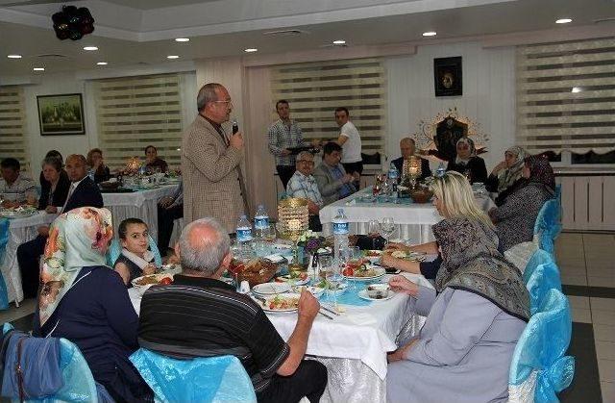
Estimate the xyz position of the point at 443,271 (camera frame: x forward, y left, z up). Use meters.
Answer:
(2.52, -0.57, -0.29)

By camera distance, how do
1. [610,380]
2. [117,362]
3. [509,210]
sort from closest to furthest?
[117,362] < [610,380] < [509,210]

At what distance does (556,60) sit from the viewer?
7395 mm

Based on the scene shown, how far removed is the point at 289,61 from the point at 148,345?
7.03 m

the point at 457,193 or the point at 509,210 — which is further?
the point at 509,210

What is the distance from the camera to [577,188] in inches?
294

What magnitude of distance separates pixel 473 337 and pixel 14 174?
18.9 ft

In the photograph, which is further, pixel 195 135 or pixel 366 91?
pixel 366 91

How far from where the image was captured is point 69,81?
1027 cm

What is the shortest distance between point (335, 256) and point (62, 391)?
1.37 metres

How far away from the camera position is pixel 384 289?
2.58m

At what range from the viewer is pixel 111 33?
6.36m

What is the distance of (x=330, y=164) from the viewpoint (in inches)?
240

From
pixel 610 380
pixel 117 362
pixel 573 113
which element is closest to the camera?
pixel 117 362

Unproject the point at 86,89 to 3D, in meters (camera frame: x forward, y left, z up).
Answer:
(10.19, 3.75, 1.89)

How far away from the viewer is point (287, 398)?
2217mm

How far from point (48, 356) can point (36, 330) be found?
0.44 metres

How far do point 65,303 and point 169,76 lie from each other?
785 centimetres

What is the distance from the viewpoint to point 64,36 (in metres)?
5.50

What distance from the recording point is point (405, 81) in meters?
8.17

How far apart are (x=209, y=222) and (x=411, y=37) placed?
5847 millimetres

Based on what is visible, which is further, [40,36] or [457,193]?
[40,36]

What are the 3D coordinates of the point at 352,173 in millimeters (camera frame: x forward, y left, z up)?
(7586, -564, 352)
